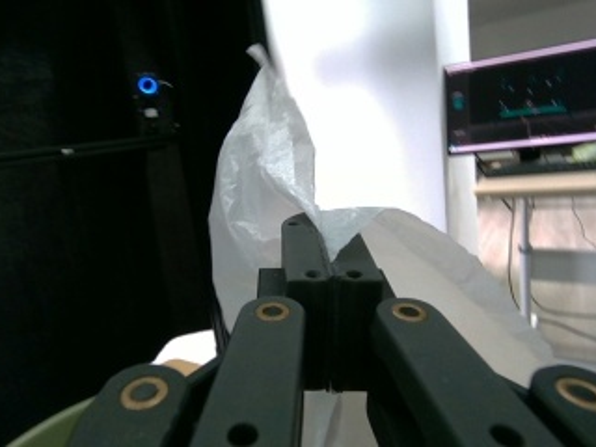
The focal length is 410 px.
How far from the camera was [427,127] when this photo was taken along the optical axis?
160.5cm

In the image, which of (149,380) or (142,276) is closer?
(149,380)

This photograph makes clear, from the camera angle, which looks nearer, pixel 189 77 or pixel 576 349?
pixel 189 77

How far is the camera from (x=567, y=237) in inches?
107.80

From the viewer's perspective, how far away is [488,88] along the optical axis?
1.569 m

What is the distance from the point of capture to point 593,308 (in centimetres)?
192.5

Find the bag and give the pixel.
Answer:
(269, 187)

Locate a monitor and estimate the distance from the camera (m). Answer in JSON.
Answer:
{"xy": [554, 88], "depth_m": 1.494}

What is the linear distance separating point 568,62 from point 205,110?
130.4 cm

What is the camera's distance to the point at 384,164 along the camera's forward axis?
1705mm

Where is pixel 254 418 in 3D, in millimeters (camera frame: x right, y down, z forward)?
(-5, 23, 48)

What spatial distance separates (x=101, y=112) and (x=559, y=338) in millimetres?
1992

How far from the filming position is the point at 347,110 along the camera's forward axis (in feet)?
5.424

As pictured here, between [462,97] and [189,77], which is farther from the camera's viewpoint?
[462,97]

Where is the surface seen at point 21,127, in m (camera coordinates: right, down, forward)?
(-0.793, -0.275, 1.119)

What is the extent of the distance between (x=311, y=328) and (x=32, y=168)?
1.345m

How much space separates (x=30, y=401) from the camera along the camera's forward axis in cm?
118.5

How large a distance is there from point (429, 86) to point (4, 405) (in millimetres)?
1751

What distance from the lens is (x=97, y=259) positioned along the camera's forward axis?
1.354 metres
